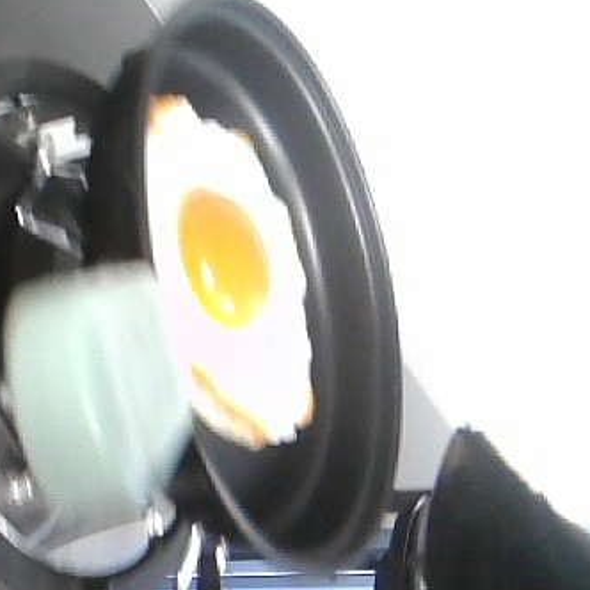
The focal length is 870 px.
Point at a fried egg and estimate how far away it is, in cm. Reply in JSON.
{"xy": [223, 246], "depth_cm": 24.4}
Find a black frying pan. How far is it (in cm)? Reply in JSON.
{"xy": [306, 500], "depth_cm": 27.4}
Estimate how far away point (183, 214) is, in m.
0.232
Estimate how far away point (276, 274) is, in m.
0.271
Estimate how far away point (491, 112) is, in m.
0.535
